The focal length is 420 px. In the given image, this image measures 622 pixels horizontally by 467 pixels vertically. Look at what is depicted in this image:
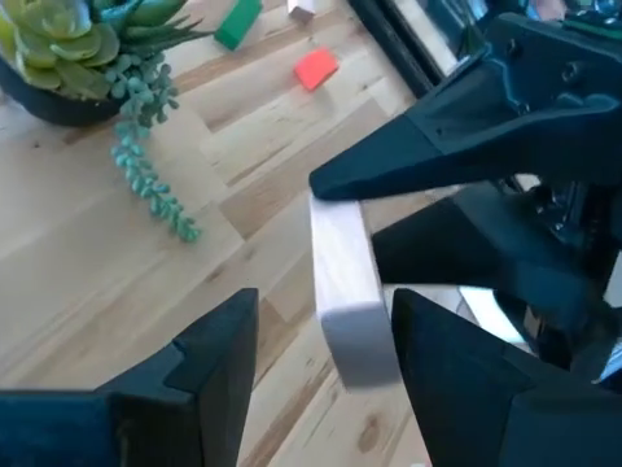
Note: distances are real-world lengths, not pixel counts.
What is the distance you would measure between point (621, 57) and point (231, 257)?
11.06 inches

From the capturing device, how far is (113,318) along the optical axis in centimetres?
27.0

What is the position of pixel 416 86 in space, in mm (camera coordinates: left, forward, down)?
(-146, 590, -204)

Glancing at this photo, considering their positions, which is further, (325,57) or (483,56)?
(325,57)

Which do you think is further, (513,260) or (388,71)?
(388,71)

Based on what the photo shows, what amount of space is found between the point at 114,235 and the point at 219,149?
0.402ft

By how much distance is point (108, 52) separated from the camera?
247 millimetres

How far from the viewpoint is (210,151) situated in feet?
1.181

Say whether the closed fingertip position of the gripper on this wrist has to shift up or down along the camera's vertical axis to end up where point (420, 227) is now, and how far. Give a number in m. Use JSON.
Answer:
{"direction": "up", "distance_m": 0.022}

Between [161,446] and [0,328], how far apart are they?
0.249m

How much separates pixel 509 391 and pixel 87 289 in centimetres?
27.0

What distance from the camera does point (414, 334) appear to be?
0.092m

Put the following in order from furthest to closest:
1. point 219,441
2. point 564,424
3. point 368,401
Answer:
point 368,401
point 219,441
point 564,424

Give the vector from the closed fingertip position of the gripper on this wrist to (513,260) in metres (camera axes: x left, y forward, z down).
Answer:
(-0.061, 0.030, -0.011)

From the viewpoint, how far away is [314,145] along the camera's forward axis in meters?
0.440

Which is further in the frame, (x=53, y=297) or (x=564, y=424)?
(x=53, y=297)

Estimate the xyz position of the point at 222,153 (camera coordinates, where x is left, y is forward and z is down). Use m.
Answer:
(0.078, 0.367, -0.070)

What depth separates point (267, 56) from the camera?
44.3 centimetres

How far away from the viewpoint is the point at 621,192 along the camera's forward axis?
0.131 meters

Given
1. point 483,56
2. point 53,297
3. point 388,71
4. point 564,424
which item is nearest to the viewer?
point 564,424

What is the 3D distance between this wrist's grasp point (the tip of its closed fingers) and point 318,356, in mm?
260

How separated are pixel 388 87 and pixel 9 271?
1.566 ft

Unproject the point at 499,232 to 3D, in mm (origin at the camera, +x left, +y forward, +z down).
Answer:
(-66, 150, 0)

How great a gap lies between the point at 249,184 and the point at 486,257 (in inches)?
10.29

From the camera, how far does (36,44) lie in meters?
0.223

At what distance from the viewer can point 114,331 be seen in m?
0.268

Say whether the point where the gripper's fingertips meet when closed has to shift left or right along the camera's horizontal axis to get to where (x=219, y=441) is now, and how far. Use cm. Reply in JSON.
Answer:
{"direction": "left", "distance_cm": 2.1}
